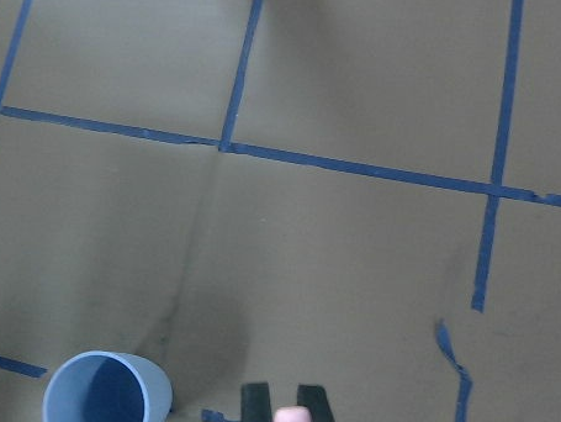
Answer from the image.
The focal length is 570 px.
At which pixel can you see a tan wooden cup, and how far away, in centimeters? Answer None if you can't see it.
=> None
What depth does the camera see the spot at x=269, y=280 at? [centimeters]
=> 50.4 cm
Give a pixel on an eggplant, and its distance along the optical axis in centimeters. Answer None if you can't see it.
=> None
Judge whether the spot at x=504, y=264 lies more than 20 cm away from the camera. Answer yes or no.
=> Yes
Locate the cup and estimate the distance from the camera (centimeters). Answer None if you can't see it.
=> x=100, y=410, 46.6 cm
